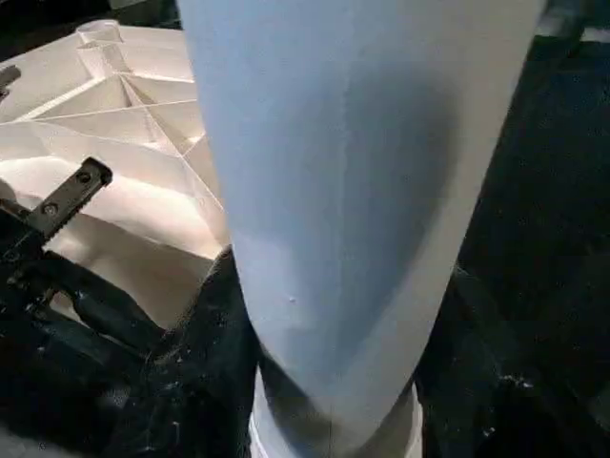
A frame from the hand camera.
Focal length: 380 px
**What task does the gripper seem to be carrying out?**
It seems to be gripping and handling a smooth, pale, tapered part.

**i need the depth for the spot at 80,288**
16.9 centimeters

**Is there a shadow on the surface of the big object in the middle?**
Yes, there is.

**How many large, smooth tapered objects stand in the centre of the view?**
There is one.

